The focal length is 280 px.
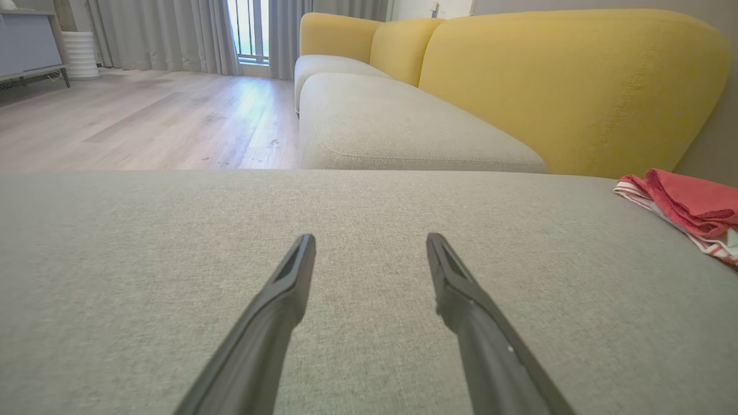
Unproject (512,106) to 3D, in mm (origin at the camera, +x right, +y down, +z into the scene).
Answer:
(424, -332, 818)

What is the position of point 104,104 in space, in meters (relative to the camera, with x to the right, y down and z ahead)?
(-1.668, -0.725, 1.692)

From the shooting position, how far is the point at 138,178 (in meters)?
0.285

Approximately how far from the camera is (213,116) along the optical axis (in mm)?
1728

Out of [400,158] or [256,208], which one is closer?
[256,208]

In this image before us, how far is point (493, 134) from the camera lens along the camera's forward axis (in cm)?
69.3

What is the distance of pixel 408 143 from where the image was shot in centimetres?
56.8

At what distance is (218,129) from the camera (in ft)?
5.051

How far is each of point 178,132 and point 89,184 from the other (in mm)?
1432

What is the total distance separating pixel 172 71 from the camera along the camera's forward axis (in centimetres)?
291.8

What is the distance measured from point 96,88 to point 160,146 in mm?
1491

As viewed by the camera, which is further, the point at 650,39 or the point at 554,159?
the point at 554,159

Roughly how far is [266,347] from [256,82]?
331.8 centimetres

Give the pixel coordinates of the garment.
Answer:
(691,201)

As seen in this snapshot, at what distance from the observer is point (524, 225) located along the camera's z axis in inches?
10.47

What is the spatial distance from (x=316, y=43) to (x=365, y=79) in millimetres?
1551

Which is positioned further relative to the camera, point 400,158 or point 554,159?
point 554,159

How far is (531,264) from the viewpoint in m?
0.217
